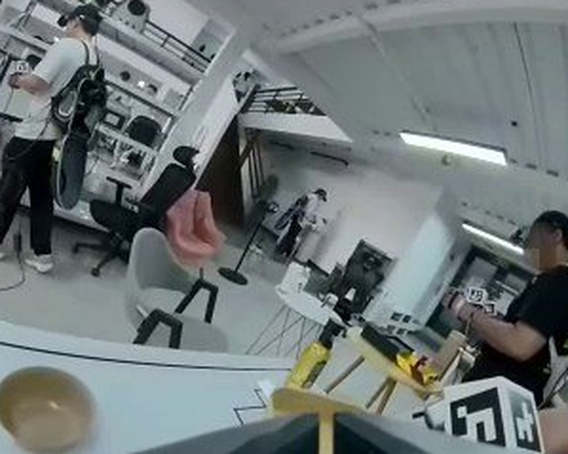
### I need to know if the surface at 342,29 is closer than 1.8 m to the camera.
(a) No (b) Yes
a

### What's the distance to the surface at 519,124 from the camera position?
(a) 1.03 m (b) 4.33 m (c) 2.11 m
c

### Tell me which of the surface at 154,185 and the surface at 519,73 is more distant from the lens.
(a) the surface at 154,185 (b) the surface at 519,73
a

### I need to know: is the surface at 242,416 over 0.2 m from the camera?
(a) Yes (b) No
a

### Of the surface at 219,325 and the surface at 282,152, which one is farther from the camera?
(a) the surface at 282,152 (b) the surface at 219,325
a

